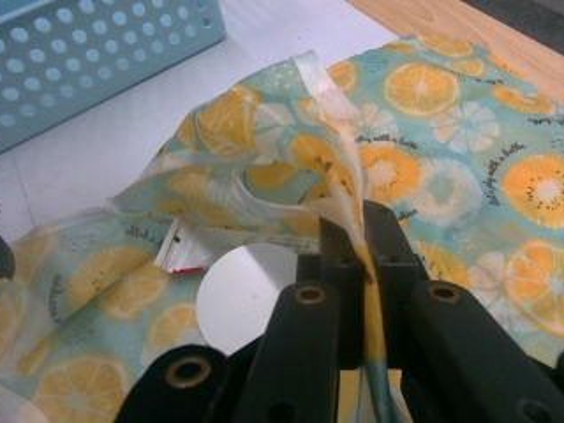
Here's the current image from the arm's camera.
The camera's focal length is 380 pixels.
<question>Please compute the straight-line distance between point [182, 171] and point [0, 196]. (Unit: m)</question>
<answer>Just about 0.181 m.</answer>
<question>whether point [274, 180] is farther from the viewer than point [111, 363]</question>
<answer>No.</answer>
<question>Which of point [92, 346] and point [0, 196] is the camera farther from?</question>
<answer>It's point [0, 196].</answer>
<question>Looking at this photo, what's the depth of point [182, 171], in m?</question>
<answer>It's 0.185 m away.</answer>
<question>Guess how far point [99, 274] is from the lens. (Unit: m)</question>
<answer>The camera is 0.222 m from point [99, 274].</answer>
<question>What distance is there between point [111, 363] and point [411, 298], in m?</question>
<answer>Straight line: 0.187 m.</answer>
